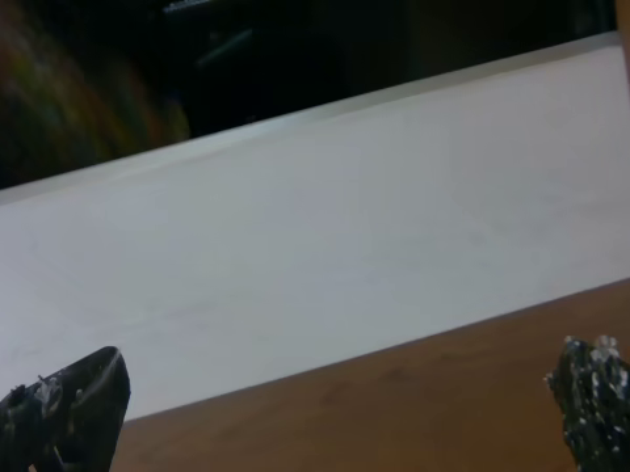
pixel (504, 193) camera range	24.6 in.
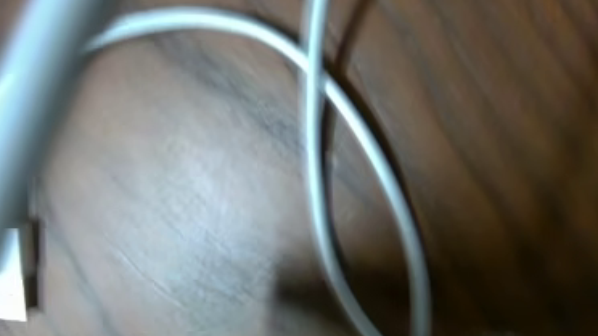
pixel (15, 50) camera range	5.1 in.
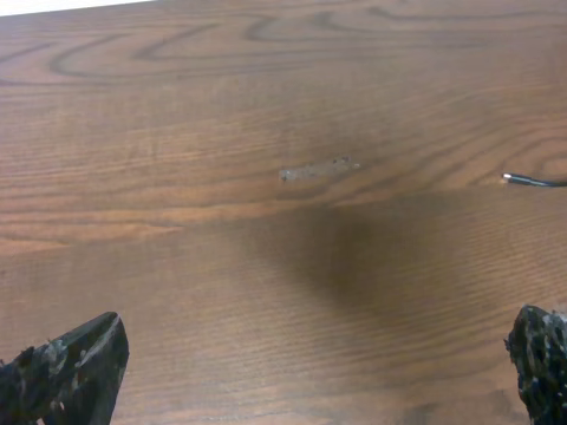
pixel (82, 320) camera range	13.3 in.
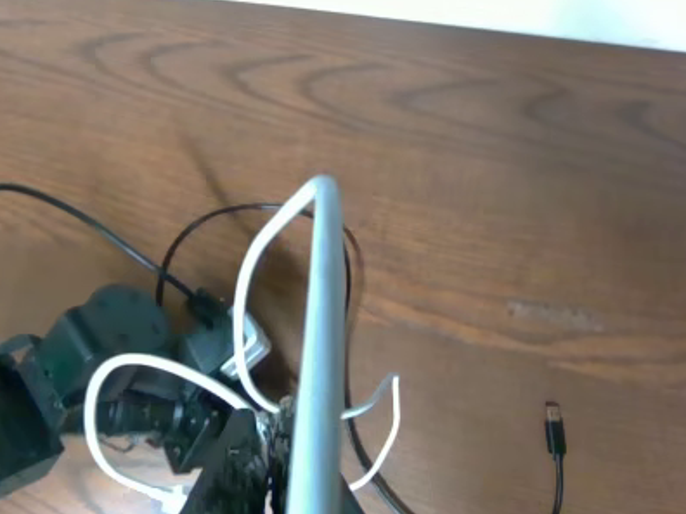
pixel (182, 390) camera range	16.4 in.
